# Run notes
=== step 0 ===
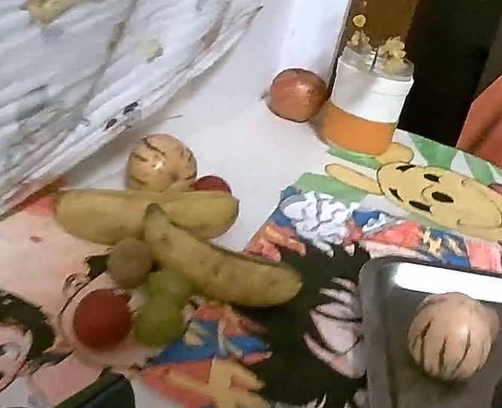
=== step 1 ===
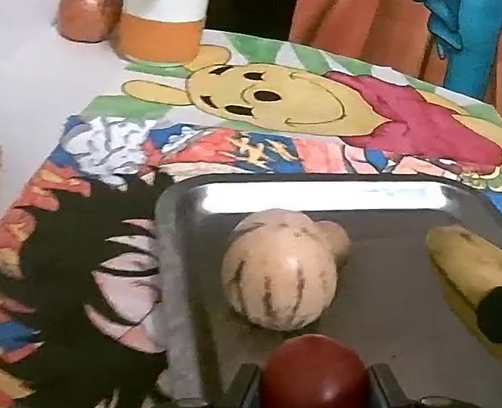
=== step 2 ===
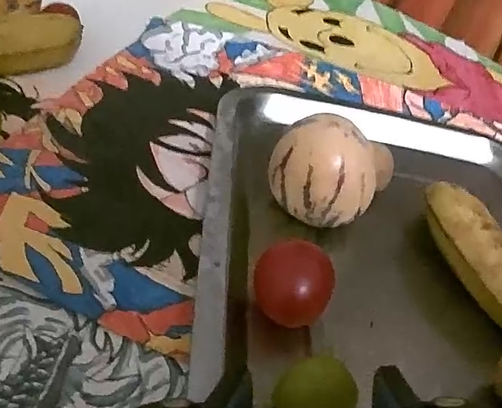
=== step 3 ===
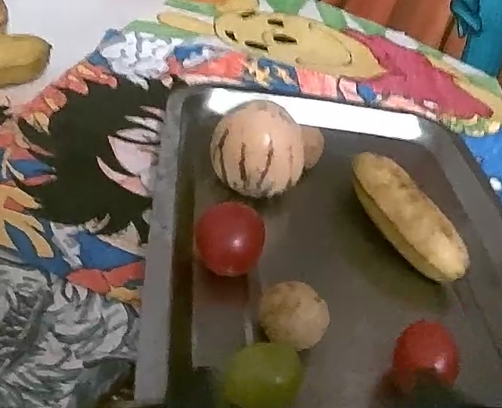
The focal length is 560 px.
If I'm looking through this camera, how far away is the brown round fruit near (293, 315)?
205 mm
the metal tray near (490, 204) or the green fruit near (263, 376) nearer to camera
the green fruit
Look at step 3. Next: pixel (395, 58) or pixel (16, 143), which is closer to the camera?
pixel (16, 143)
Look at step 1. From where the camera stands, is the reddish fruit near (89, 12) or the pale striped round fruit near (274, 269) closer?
the pale striped round fruit
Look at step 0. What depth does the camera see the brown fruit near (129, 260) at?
319 mm
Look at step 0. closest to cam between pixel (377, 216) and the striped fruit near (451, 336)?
the striped fruit near (451, 336)
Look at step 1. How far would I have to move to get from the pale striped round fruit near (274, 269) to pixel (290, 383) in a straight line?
94 mm
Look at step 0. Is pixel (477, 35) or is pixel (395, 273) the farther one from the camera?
pixel (477, 35)
